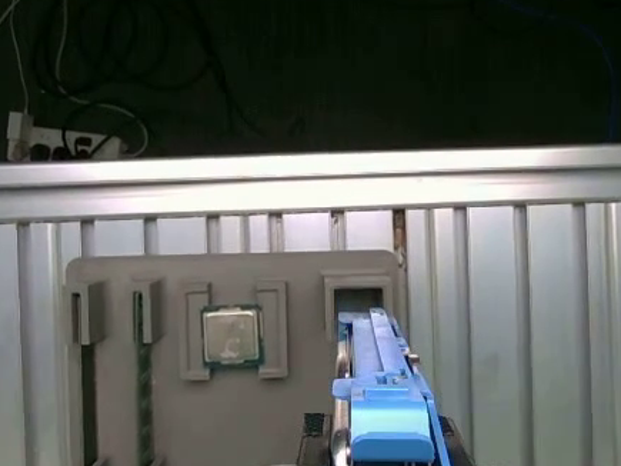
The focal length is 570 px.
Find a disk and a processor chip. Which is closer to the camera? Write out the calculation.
Disk: at (387, 413), depth ~ 12.8 cm
Processor chip: at (233, 338), depth ~ 34.1 cm
Compare the depths: 12.8 < 34.1
Answer: disk
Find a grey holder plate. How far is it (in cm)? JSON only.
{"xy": [182, 438], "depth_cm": 35.3}
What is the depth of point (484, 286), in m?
0.369
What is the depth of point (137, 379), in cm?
32.6
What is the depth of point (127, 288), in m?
0.330
